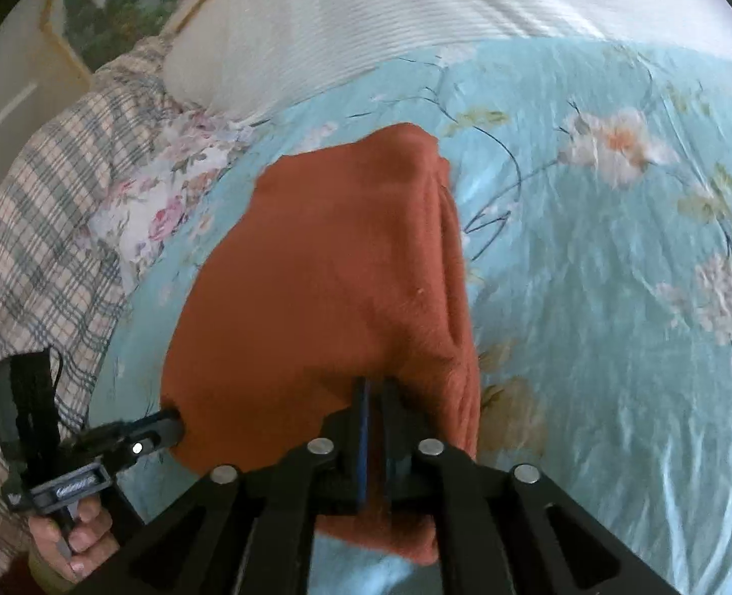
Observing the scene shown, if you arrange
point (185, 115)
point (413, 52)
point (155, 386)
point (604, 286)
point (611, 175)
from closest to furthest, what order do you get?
point (604, 286) → point (611, 175) → point (155, 386) → point (413, 52) → point (185, 115)

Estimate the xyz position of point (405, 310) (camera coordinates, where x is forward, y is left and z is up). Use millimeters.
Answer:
(133, -17, -5)

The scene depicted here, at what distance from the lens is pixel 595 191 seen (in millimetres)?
153

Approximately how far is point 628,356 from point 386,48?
0.513m

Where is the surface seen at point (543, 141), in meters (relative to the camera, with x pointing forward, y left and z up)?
(0.204, -0.147, 0.131)

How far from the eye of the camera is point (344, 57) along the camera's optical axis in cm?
41.0

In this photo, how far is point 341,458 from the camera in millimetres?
78

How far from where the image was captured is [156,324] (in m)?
0.358

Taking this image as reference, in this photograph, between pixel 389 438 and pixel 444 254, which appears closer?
pixel 389 438

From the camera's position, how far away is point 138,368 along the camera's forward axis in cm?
31.7

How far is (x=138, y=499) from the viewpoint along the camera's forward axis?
0.189 metres

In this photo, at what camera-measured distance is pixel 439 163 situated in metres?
0.198

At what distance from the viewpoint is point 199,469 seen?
154mm

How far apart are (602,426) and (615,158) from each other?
189 millimetres

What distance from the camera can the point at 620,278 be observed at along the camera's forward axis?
0.115m

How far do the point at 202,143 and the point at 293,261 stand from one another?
582mm

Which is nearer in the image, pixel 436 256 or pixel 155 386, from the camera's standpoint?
pixel 436 256

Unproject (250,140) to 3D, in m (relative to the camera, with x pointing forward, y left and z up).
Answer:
(0.551, 0.238, 0.323)

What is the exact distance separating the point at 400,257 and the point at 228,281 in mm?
135

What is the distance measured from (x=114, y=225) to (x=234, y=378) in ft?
1.900

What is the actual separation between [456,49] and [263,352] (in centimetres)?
46.1

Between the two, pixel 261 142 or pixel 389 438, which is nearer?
pixel 389 438

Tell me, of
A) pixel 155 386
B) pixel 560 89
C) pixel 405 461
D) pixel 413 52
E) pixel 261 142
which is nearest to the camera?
pixel 405 461
